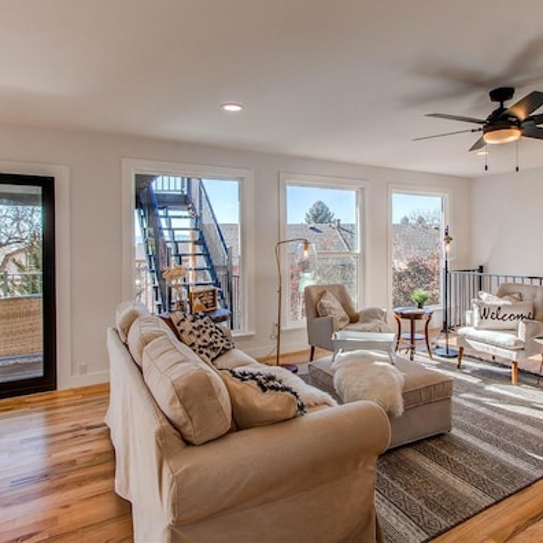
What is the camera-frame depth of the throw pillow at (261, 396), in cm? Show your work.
Opposite edges: (218, 371), (305, 411)
Physical size parallel to the image plane ≈ 37.4 cm
Size in the image = √((305 - 218)² + (411 - 371)²) = 96 px
Focal length ≈ 420 px
Depth = focal length · physical size / size in the image = 420 · 37.4 / 96 = 163.6 cm
